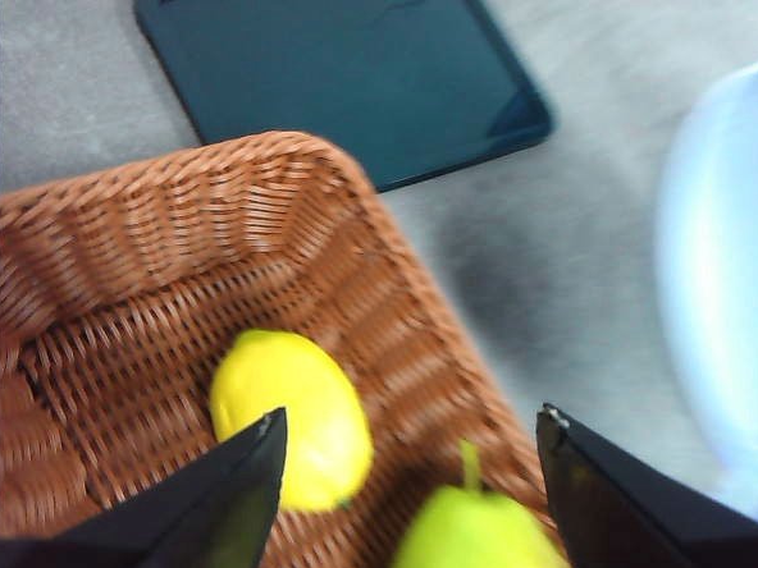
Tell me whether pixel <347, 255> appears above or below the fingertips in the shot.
Above

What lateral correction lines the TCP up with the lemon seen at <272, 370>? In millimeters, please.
57 left

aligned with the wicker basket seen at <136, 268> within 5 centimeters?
No

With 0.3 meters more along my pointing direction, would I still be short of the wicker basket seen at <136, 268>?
No

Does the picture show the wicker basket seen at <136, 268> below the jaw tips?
No

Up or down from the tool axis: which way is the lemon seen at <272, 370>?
down

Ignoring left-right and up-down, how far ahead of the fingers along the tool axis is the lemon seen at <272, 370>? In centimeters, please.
9.4

